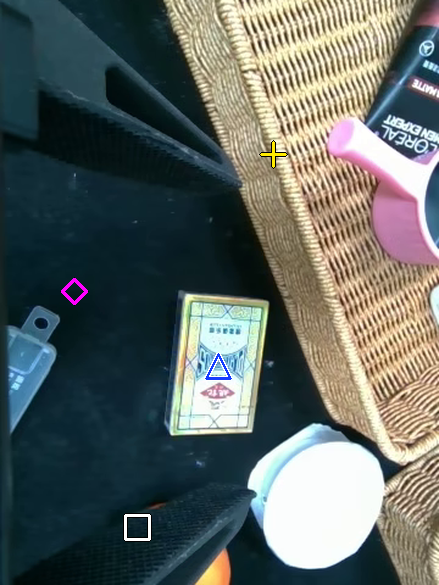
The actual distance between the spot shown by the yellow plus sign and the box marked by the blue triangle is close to 13.8 centimeters.
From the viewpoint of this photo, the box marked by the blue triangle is 26.7 centimeters away.
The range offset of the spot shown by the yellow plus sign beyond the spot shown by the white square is 12.0 centimeters.
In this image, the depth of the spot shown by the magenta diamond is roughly 24.8 centimeters.
